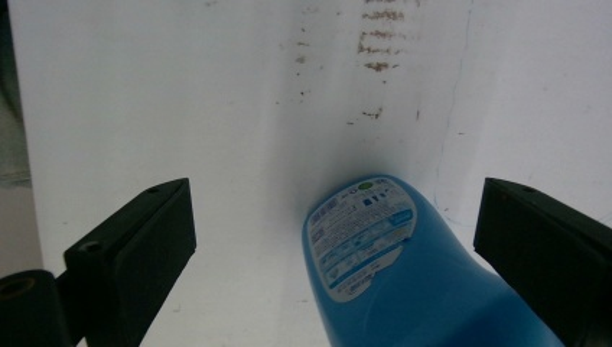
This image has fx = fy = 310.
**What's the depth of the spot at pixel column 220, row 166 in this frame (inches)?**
Maybe 9.1 in.

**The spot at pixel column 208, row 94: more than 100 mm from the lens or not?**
yes

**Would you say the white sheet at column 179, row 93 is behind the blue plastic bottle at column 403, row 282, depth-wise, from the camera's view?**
yes

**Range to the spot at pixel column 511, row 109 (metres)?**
I'd say 0.239 m.

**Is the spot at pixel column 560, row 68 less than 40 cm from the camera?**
yes

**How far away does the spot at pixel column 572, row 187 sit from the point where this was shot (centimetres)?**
It's about 26.2 cm away.

